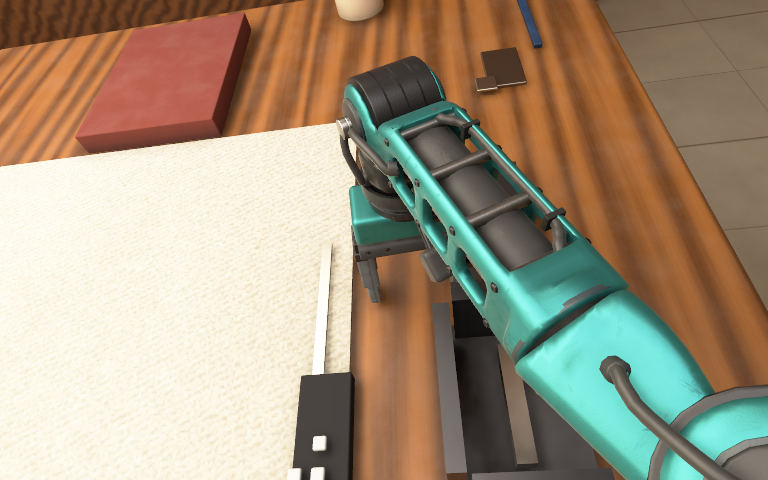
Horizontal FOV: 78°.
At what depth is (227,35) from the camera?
0.831 m

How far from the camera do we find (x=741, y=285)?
0.461 meters

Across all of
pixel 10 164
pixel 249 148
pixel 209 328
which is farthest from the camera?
pixel 10 164

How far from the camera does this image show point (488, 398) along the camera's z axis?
0.420m

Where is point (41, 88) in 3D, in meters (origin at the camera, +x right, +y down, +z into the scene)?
(-0.641, -0.283, 0.890)

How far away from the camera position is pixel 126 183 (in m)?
0.681

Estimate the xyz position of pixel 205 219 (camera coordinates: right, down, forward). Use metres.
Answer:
(-0.231, -0.026, 0.615)

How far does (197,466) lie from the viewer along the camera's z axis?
0.432 m

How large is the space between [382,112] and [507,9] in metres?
0.622

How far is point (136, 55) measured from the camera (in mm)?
838

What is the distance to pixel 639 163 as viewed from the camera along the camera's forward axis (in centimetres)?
56.9

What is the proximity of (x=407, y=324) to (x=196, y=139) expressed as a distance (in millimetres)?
459

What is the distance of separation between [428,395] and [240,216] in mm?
329

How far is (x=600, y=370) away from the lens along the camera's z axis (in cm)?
19.6

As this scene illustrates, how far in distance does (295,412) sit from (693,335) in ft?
1.236

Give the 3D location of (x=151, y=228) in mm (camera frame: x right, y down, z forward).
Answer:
(-303, -15, 620)

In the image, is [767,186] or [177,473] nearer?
[177,473]

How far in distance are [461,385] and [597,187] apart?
293 mm

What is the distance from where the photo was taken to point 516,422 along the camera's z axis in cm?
38.9

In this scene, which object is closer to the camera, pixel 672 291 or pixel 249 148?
pixel 672 291

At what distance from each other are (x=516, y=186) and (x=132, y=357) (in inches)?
17.62

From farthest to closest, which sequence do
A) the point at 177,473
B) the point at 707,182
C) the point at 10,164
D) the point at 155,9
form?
the point at 707,182 > the point at 155,9 > the point at 10,164 > the point at 177,473

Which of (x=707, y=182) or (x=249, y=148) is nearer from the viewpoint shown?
(x=249, y=148)
